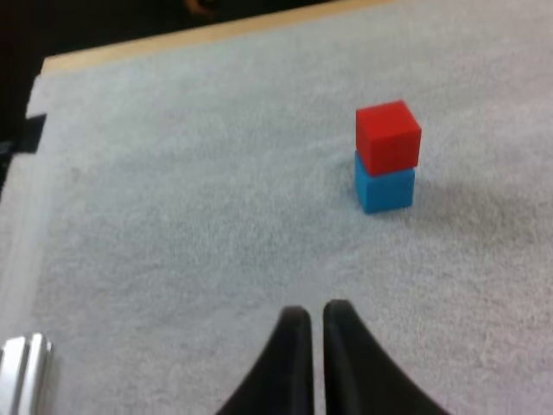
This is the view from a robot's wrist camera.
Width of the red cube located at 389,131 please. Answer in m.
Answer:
0.051 m
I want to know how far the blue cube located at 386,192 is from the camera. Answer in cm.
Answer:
Depth: 39.9 cm.
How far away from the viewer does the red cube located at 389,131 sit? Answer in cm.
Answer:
It's about 37.2 cm away.
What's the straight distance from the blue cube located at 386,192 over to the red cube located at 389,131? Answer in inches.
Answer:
2.0 in or so.
